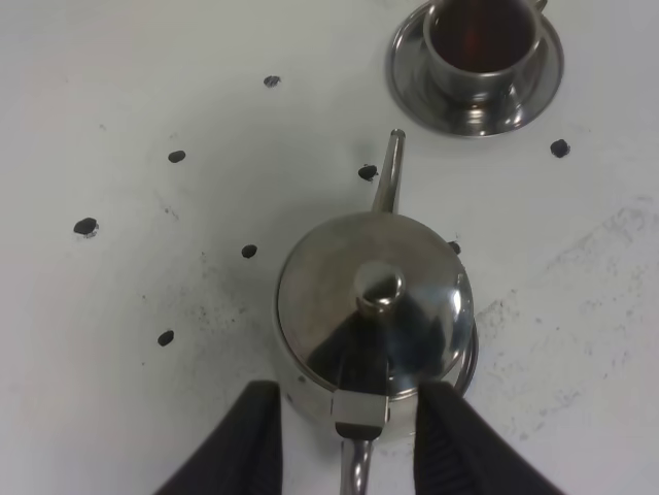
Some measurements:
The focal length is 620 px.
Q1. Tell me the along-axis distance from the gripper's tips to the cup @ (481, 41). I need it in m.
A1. 0.275 m

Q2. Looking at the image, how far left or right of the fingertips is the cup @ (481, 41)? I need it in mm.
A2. 82 mm to the right

